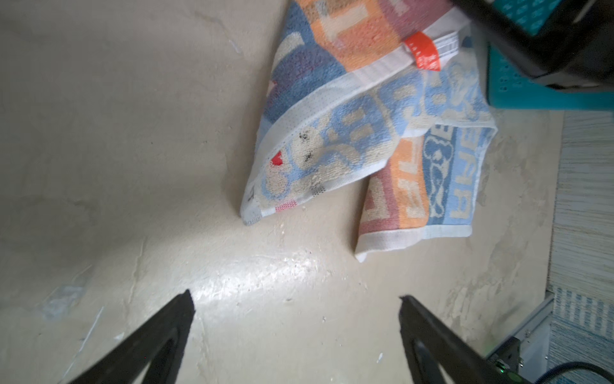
1. Going by the photo, to move the teal basket at column 515, row 92 to where the red tag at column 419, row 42 is, would you go right or left?
Options: left | right
left
2. So to get the teal basket at column 515, row 92 to the red tag, are we moving it closer to the camera or farther from the camera?
Options: farther | closer
closer
